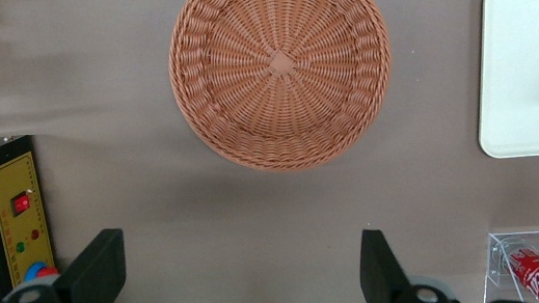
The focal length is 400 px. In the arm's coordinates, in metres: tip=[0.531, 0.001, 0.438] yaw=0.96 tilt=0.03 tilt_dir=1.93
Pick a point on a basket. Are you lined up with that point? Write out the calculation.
Basket: pixel (280, 55)
Spot straight below the gripper: (260, 101)
Error right in the picture ≈ 0.030 m
Error up in the picture ≈ 0.067 m
Picture right, in the arm's axes = (cos(yaw), sin(yaw)) = (cos(0.96), sin(0.96)) = (0.574, 0.819)
Picture up, in the arm's axes = (-sin(yaw), cos(yaw)) = (-0.819, 0.574)
Move = error right · picture right + error up · picture up = 0.030 · (0.574, 0.819) + 0.067 · (-0.819, 0.574) = (-0.038, 0.063) m
Goal = tip + move = (0.531, 0.001) + (-0.038, 0.063) = (0.493, 0.064) m
Length of the move = √((-0.038)² + 0.063²) = 0.074 m
Lined up (within 0.02 m)? 0.074 ≥ 0.02, so no
